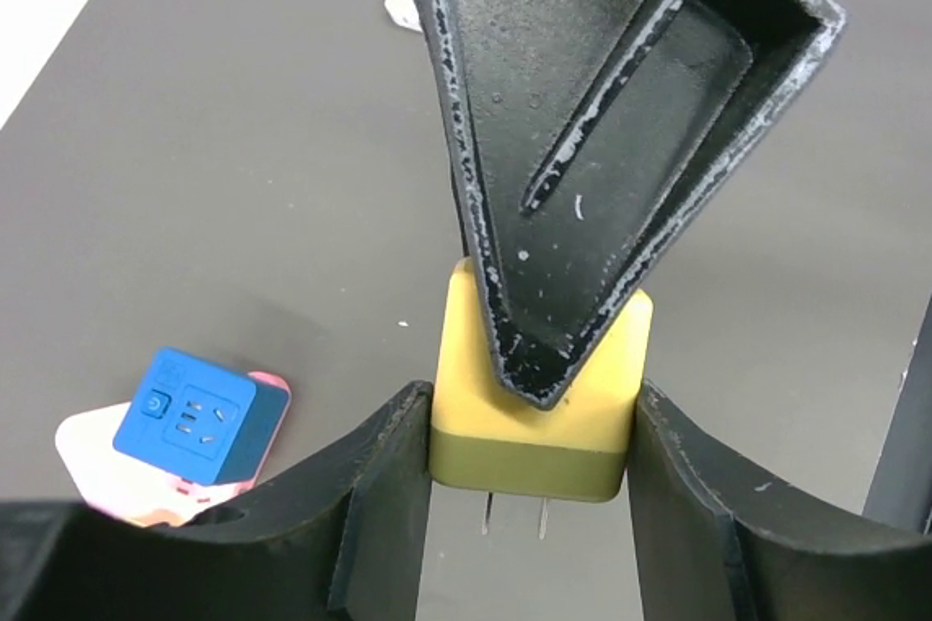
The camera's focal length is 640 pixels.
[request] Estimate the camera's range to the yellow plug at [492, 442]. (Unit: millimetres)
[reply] 127 millimeters or so.
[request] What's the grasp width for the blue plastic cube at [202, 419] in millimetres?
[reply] Best guess: 78 millimeters.
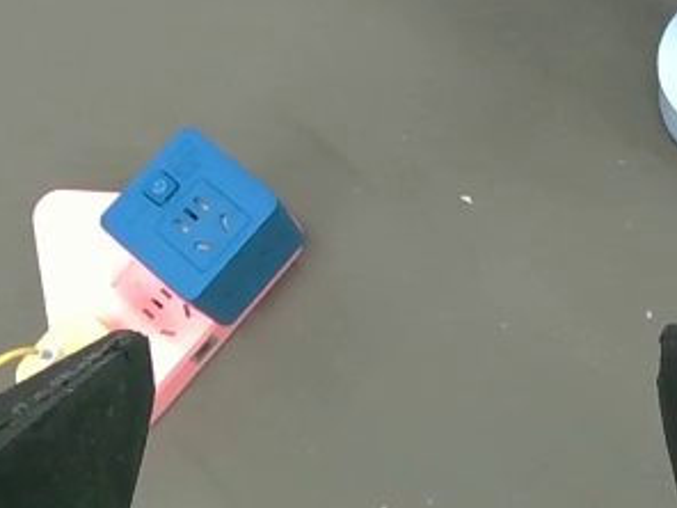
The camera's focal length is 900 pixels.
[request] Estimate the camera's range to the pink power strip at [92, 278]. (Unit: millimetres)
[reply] 438 millimeters or so.
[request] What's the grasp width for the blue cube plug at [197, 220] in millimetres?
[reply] Best guess: 80 millimeters.
